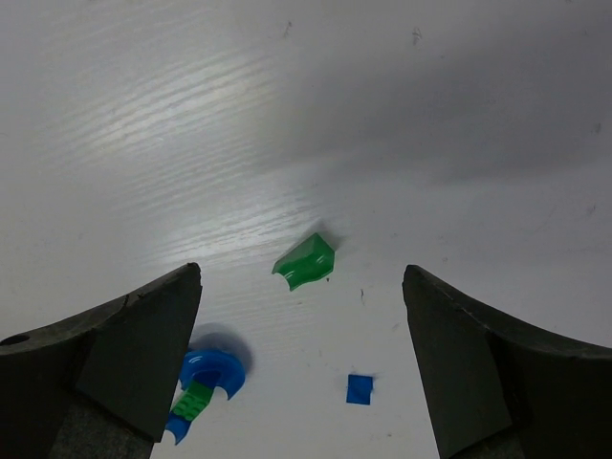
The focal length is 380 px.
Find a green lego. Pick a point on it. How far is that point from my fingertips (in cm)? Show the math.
Where the fingertips would meet: at (300, 273), depth ~ 14.9 cm
Green lego: at (306, 260), depth ~ 19.4 cm
Ahead = object depth - fingertip depth = 19.4 - 14.9 = 4.5 cm
Right of the fingertips ~ 0.2 cm
Down from the fingertips ~ -0.1 cm
Total distance = sqrt(ahead**2 + right**2 + down**2) = sqrt(4.5**2 + 0.2**2 + (-0.1)**2) = 4.5 cm
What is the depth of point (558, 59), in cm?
15.4
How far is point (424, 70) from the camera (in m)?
0.161
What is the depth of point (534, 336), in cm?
7.8
